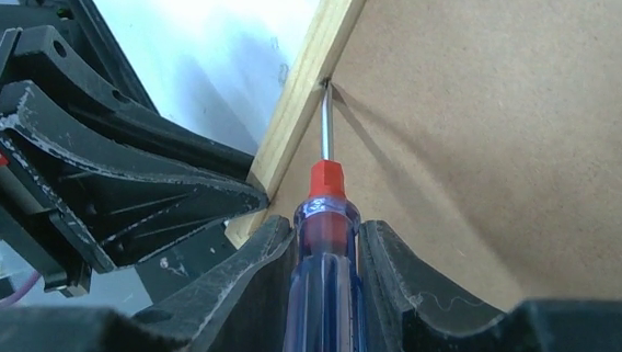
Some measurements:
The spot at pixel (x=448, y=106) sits 7.2 inches from the camera.
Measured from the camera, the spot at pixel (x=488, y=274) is 7.3 inches away.
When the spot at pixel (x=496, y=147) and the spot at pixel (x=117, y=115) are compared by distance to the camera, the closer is the spot at pixel (x=496, y=147).
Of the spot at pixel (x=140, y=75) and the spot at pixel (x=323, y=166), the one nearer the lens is the spot at pixel (x=323, y=166).
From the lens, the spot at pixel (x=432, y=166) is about 7.6 inches away.
